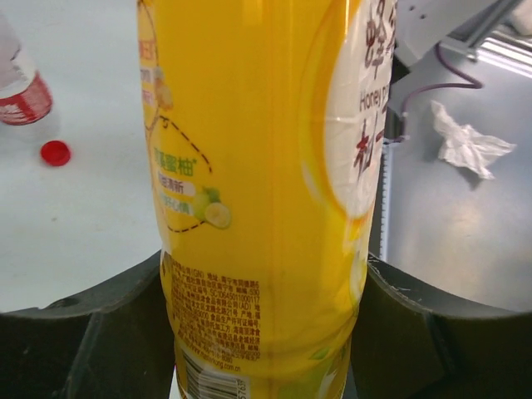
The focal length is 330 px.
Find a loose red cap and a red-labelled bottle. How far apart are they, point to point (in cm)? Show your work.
Loose red cap: pixel (56, 152), depth ≈ 39.7 cm
Red-labelled bottle: pixel (24, 96), depth ≈ 33.8 cm
Offset across the image ≈ 5.1 cm
Depth offset = 39.7 - 33.8 = 5.9 cm
Straight-line distance = √(offset across the image² + depth offset²) = √(5.1² + 5.9²) = 7.8 cm
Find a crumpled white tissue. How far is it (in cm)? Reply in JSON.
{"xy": [468, 142], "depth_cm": 53.8}
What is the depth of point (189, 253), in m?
0.076
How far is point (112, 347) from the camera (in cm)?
6.8
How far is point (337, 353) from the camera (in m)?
0.091
